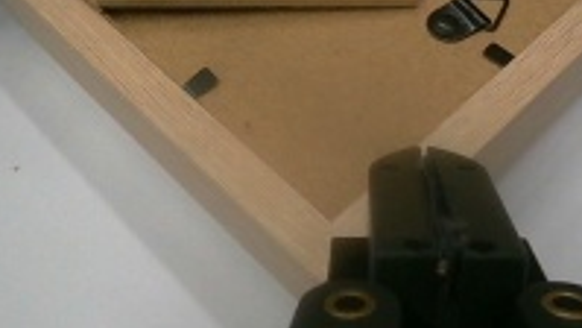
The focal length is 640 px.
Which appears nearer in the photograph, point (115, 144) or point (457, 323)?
point (457, 323)

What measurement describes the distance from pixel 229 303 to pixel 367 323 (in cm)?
7.3

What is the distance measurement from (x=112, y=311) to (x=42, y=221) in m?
0.029

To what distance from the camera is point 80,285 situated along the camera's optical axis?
0.139 m

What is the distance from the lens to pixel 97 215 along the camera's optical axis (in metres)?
0.148

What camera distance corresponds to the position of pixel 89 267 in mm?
141

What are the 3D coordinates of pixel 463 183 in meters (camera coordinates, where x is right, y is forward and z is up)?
(0.023, 0.083, -0.003)

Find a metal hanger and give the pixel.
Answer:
(469, 13)

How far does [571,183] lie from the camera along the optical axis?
0.140 m

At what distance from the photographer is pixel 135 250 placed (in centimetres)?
14.2

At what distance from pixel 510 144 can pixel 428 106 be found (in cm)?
1.9

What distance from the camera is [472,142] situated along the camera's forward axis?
110 mm

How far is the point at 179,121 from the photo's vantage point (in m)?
0.124

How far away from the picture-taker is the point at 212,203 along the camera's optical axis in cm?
13.1

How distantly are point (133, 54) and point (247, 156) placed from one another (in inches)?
1.42

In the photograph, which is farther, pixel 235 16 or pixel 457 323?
pixel 235 16

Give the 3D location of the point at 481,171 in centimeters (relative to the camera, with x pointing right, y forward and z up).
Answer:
(2.7, 8.7, -0.1)
